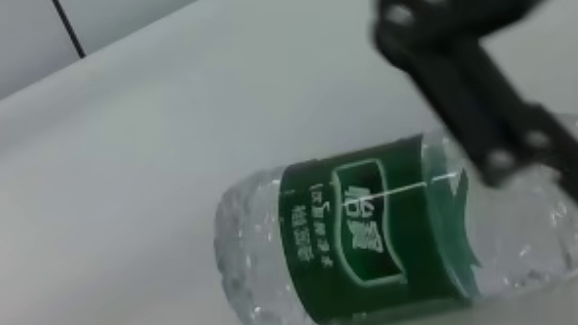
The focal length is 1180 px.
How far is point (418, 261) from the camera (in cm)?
39.6
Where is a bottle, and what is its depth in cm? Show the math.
Location: (383, 232)
Opposite edges: (429, 134), (463, 303)
Size in pixels = sqrt((463 - 429)^2 + (303 - 134)^2) = 172 px
Physical size: about 5.8 cm
Distance = focal length * physical size / size in pixels = 1180 * 5.8 / 172 = 39.8 cm
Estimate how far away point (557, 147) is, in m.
0.29
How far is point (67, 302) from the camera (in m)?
0.53
